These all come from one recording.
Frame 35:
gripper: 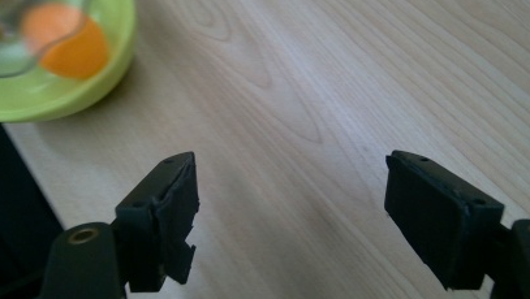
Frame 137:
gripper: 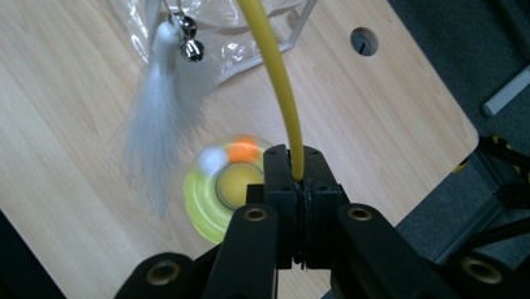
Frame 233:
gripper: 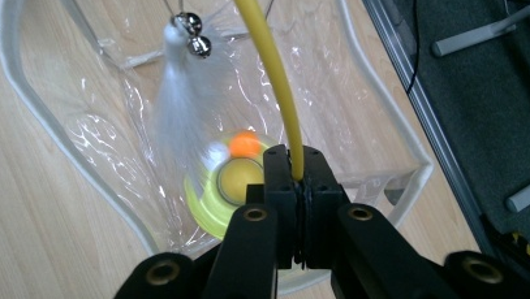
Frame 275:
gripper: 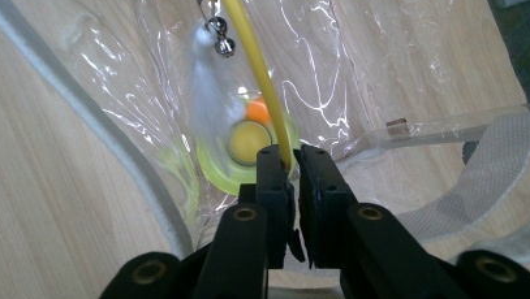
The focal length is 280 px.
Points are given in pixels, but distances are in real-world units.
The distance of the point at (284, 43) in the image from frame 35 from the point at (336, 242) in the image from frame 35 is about 4.3 in.
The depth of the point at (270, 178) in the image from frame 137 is 3.5 in.
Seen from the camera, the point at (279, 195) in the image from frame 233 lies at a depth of 3.2 in.
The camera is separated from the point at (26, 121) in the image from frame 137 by 12.8 in.
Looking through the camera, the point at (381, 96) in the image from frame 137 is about 17.3 in away.
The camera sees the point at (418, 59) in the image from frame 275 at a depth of 12.3 in.
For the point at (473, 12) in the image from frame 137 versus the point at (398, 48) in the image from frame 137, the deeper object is the point at (473, 12) in the image from frame 137.
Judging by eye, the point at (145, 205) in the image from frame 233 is 13.3 in from the camera.
